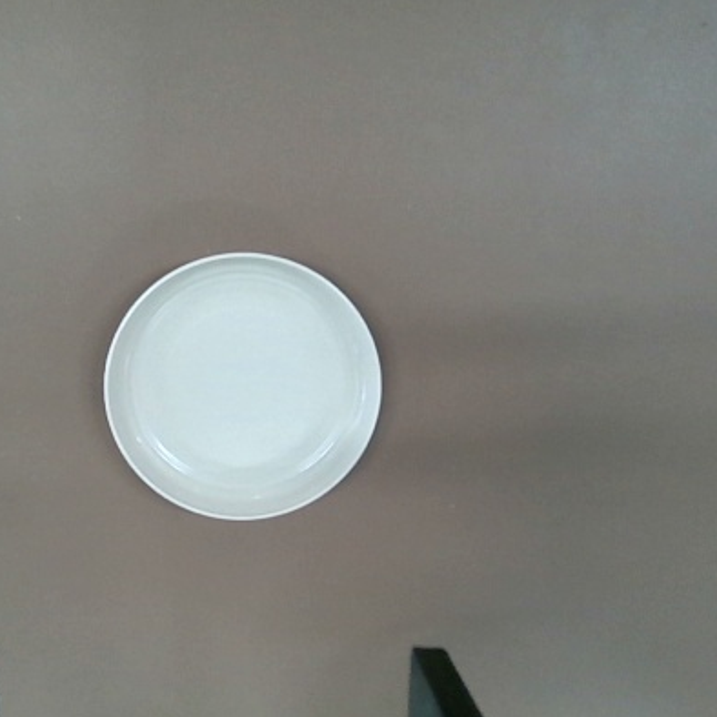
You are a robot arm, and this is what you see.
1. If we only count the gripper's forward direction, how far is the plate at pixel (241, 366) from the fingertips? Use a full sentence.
The along-axis distance from the fingertips to the plate at pixel (241, 366) works out to 14.3 in.
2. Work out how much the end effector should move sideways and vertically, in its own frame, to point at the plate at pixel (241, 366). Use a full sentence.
To center the plate at pixel (241, 366) on the tool axis, the gripper moves 0.1 in to the right and 1.9 in up.
